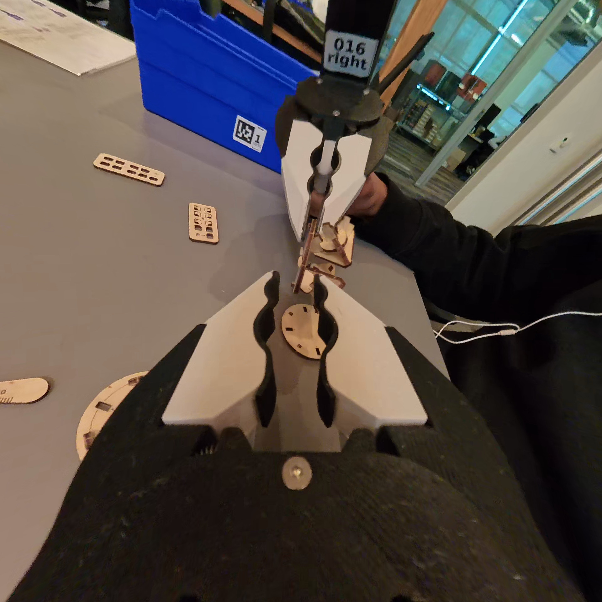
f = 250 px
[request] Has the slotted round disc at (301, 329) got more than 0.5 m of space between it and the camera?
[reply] No
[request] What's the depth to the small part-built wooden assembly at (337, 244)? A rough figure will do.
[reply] 15 cm
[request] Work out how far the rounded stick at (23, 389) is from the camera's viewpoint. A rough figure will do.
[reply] 12 cm
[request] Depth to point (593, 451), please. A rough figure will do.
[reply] 18 cm
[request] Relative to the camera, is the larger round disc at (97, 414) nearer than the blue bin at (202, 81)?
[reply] Yes
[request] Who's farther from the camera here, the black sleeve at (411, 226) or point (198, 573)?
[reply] The black sleeve at (411, 226)
